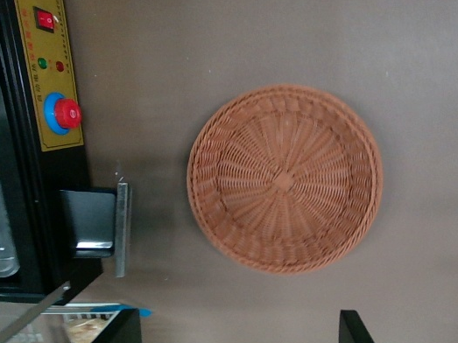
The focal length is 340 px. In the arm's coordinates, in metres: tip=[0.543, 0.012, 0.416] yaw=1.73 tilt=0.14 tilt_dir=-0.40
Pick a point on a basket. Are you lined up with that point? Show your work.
Basket: at (285, 178)
Where the gripper would land: (277, 169)
Error right in the picture ~ 0.012 m
Error up in the picture ~ -0.014 m
Picture right, in the arm's axes = (cos(yaw), sin(yaw)) = (cos(1.73), sin(1.73)) = (-0.159, 0.987)
Picture up, in the arm's axes = (-sin(yaw), cos(yaw)) = (-0.987, -0.159)
Move = error right * picture right + error up * picture up = 0.012 * (-0.159, 0.987) + (-0.014) * (-0.987, -0.159) = (0.012, 0.014) m
Target = tip + move = (0.543, 0.012) + (0.012, 0.014) = (0.555, 0.026) m
Distance to move = sqrt(0.012**2 + 0.014**2) = 0.018 m
Lined up (within 0.02 m)? 0.018 < 0.02, so yes
